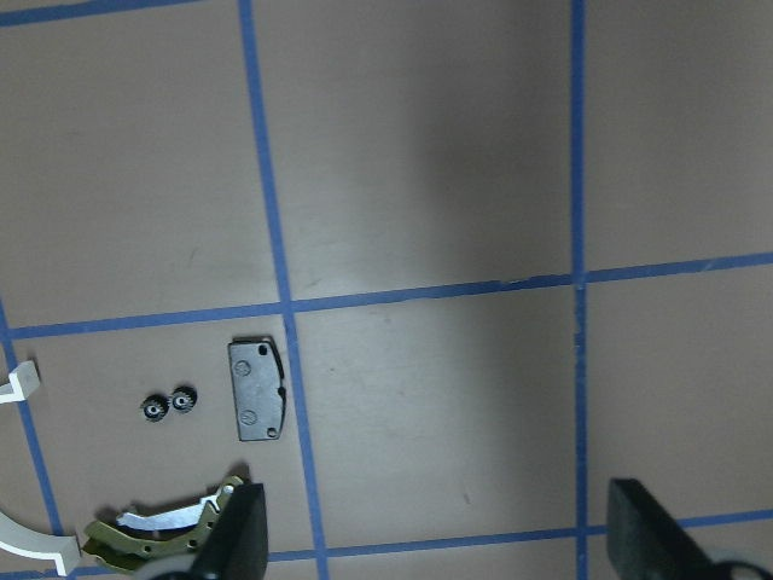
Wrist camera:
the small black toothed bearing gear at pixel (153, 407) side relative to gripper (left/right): left
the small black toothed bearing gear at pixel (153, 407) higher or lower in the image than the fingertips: higher
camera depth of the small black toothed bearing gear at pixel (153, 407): 49.2cm
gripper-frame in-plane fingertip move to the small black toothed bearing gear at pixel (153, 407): 22.2cm left; 8.1cm down
